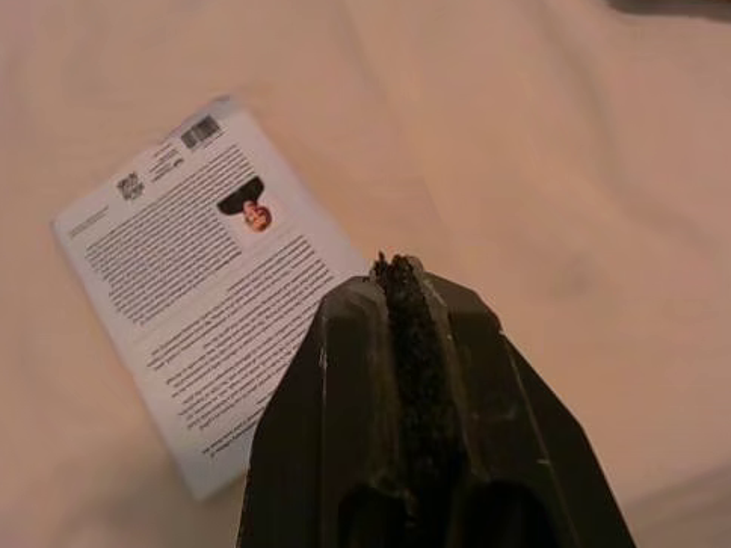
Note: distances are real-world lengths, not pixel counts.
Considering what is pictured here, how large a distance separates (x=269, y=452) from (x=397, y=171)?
10.90 inches

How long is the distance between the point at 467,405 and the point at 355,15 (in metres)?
0.352

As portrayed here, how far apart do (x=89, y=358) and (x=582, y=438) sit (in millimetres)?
286

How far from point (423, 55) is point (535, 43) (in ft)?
0.213

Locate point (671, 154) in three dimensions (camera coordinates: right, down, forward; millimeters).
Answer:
(159, -63, 326)

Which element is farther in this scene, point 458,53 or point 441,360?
point 458,53

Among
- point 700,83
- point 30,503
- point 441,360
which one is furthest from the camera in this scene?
point 700,83

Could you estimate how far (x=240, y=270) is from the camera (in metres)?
0.310

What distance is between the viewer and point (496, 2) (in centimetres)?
36.9

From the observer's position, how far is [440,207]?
0.323 metres

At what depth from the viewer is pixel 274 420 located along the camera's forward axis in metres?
0.070

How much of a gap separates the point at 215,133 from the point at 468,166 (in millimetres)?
142

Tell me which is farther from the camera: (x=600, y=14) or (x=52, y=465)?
(x=600, y=14)

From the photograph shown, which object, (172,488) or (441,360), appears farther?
(172,488)

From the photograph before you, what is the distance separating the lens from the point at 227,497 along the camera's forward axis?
281 millimetres

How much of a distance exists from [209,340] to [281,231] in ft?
0.217

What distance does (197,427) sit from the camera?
287 millimetres

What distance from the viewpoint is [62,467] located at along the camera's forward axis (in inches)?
11.28

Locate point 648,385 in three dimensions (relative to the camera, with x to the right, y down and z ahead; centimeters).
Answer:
(12.8, 5.1, 29.0)

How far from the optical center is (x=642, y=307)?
30.1cm

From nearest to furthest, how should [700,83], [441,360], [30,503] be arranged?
[441,360]
[30,503]
[700,83]

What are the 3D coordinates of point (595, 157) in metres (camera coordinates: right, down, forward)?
(0.121, -0.062, 0.328)

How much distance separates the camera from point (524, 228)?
317 mm
